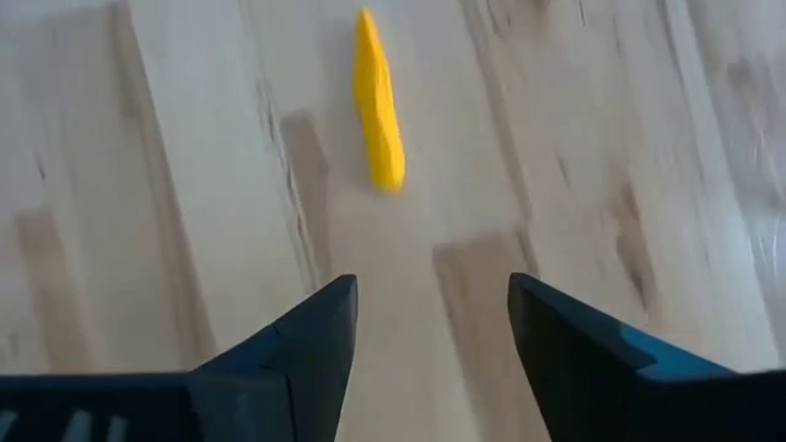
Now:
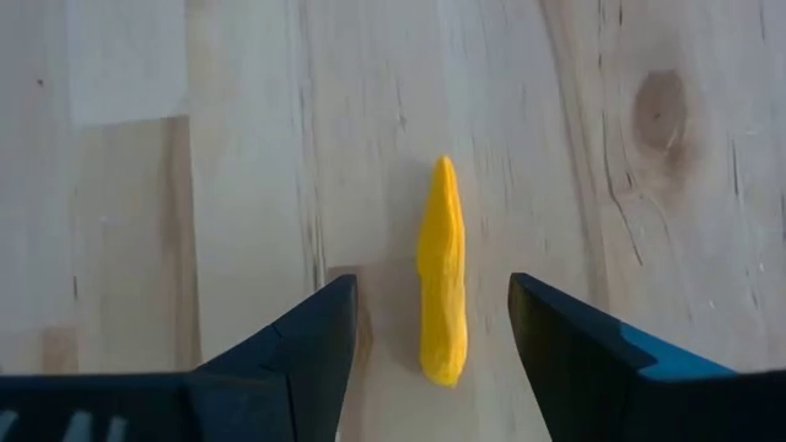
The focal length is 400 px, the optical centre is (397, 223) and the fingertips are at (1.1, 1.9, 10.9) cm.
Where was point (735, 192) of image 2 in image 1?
[582, 18]
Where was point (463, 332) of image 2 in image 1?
[399, 144]
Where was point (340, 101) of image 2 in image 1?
out of view
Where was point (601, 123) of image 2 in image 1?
out of view
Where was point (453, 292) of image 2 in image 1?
[386, 114]
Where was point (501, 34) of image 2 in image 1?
out of view
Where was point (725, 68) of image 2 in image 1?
out of view
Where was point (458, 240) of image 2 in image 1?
[384, 71]
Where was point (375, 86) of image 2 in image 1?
out of view
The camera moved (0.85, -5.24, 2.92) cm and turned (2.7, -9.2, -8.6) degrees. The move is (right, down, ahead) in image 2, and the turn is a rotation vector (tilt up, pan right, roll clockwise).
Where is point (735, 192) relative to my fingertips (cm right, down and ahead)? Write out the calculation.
Same point in image 1: (582, 18)
Lens distortion: small
Without the rotation = (582, 18) rotated by (-2.7, 9.2, 8.6) degrees = (692, 59)
Parallax in y = 59 - 192 = -133 px
Pixels from centre = 59 - 223 = -164 px
Depth = (focal length * move down - pixels from centre * move ahead) / parallax = (400 * (-5.24) - (-164) * 2.92) / (-133) = (-2096 - (-478.88)) / (-133) = -1617.12 / (-133) = 12.2 cm
Right of the camera = (x - centre x) * depth / focal length = (735 - 397) * 12.2 / 400 = 10.3 cm
Down from the camera = (y - centre y) * depth / focal length = (192 - 223) * 12.2 / 400 = -0.9 cm
From the fingertips = (right, down, depth) - fingertips = (10.3, -0.9, 12.2) - (1.1, 1.9, 10.9) = (9.2, -2.8, 1.3) cm
Would closing now pinch that exact spot? no
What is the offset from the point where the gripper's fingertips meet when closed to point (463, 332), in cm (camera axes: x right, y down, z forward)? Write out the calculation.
Same point in image 1: (399, 144)
Lens distortion: small
Without the rotation = (399, 144) rotated by (-2.7, 9.2, 8.6) degrees = (474, 168)
Parallax in y = 168 - 332 = -164 px
Pixels from centre = 168 - 223 = -55 px
Depth = (focal length * move down - pixels from centre * move ahead) / parallax = (400 * (-5.24) - (-55) * 2.92) / (-164) = (-2096 - (-160.6)) / (-164) = -1935.4 / (-164) = 11.8 cm
Right of the camera = (x - centre x) * depth / focal length = (463 - 397) * 11.8 / 400 = 1.9 cm
Down from the camera = (y - centre y) * depth / focal length = (332 - 223) * 11.8 / 400 = 3.2 cm
From the fingertips = (right, down, depth) - fingertips = (1.9, 3.2, 11.8) - (1.1, 1.9, 10.9) = (0.8, 1.3, 0.9) cm
Would closing now pinch that exact spot? maybe
